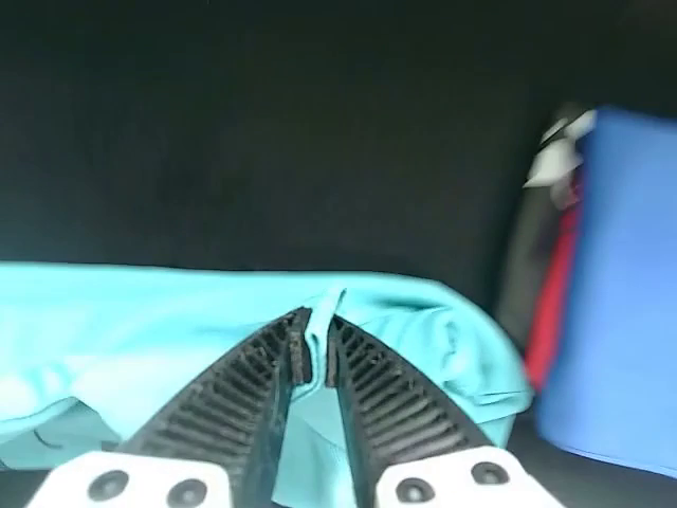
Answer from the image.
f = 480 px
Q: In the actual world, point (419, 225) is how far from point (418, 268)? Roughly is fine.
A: Approx. 25 millimeters.
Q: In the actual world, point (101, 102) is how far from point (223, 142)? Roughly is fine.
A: Approx. 77 millimeters.
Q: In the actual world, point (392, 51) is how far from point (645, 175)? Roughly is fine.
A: Approx. 152 millimeters.
